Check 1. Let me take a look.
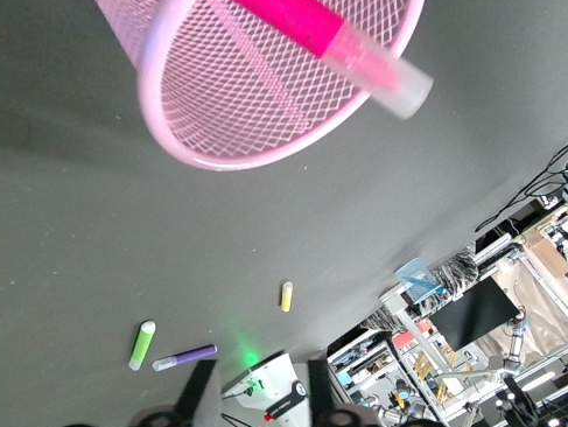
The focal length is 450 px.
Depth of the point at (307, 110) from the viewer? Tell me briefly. Roughly 0.170m.
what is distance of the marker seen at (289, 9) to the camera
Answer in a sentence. It's roughly 0.137m from the lens.
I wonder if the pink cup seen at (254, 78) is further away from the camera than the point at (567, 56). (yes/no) no
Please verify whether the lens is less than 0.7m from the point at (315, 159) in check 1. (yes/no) yes
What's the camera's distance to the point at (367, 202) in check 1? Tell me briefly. 0.581m from the camera.
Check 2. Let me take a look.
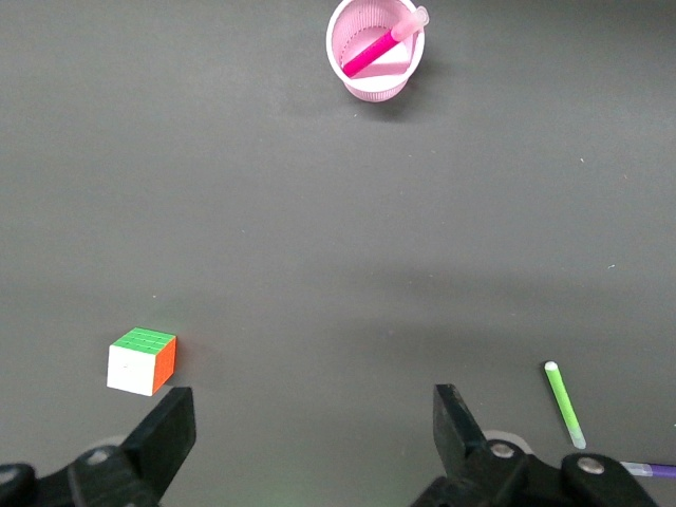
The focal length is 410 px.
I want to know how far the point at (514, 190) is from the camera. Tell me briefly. Close to 0.487m.
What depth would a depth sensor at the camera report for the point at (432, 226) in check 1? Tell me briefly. Estimated at 0.934m.
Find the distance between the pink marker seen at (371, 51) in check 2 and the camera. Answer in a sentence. That's 0.405m.
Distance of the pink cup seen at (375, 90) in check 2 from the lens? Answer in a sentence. I'd say 0.390m.
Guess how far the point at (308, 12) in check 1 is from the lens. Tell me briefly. 0.137m, roughly.
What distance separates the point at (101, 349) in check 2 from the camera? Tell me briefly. 0.577m, roughly.
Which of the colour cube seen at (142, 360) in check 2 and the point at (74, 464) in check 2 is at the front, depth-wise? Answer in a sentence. The closer one is the point at (74, 464) in check 2.
